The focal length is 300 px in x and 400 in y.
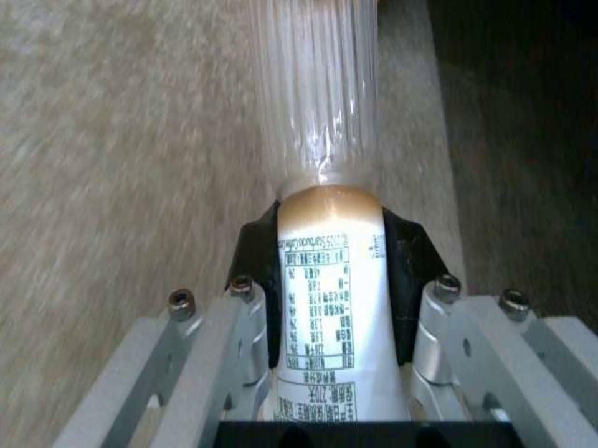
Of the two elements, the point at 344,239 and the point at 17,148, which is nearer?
the point at 344,239

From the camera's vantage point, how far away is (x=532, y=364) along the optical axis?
0.062 meters

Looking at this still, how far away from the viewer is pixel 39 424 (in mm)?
167

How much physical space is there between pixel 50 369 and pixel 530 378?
22.4 centimetres

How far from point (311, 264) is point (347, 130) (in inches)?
1.64

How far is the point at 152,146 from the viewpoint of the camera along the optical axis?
228 mm

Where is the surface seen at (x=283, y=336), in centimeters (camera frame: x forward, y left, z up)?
(10.6, 0.6, -2.9)

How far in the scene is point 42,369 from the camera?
17.2cm

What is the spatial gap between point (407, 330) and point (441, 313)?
0.018m

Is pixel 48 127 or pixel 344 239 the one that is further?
pixel 48 127

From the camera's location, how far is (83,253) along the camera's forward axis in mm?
193

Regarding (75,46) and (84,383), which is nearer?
(84,383)

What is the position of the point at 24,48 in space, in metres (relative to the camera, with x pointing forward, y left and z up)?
(0.204, 0.185, 0.089)

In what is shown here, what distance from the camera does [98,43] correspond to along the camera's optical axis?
22.7 cm

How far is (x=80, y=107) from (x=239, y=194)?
0.390 ft

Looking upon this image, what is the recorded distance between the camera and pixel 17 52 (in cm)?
20.2

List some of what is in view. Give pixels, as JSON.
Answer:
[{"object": "clear plastic bottle", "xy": [331, 249]}]

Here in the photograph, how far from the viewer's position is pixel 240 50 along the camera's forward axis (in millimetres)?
284
